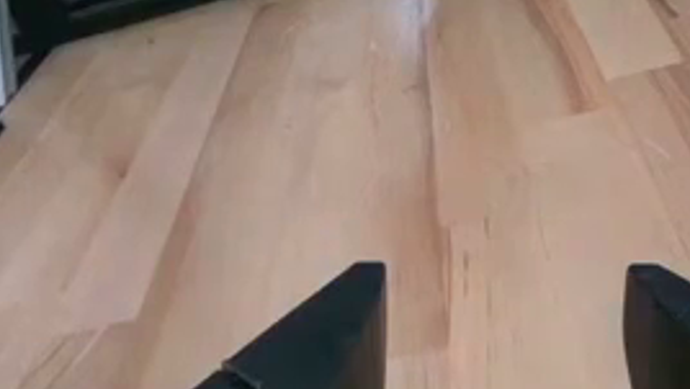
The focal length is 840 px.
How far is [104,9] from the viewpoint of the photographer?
0.76 meters

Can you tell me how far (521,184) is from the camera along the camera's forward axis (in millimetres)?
375

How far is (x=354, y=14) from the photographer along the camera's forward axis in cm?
61.5

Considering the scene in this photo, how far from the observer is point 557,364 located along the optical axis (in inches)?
11.18

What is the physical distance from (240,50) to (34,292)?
0.845 feet

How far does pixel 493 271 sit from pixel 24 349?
0.709ft

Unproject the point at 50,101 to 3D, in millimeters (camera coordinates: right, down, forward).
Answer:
(-221, -71, 657)

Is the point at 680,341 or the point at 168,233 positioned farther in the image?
the point at 168,233

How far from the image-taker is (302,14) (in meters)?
0.65

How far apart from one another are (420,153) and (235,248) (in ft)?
0.34

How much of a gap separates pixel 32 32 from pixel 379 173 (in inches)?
18.66

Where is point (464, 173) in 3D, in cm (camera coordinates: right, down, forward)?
(5.8, -1.0, 39.6)

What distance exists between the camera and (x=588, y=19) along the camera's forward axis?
487 mm

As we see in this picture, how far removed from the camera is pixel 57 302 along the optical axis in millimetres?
421

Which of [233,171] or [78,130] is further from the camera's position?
[78,130]

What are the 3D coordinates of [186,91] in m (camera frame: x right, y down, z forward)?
(-0.108, -0.072, 0.592)

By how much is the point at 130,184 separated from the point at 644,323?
43.8 centimetres

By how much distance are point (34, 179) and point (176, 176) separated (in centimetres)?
11.4

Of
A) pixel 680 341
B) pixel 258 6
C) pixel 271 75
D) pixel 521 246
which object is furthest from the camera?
pixel 258 6

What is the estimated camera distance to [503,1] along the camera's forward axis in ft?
1.80

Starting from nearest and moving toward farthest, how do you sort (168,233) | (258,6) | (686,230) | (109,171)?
1. (686,230)
2. (168,233)
3. (109,171)
4. (258,6)

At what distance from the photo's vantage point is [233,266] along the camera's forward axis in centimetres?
39.7
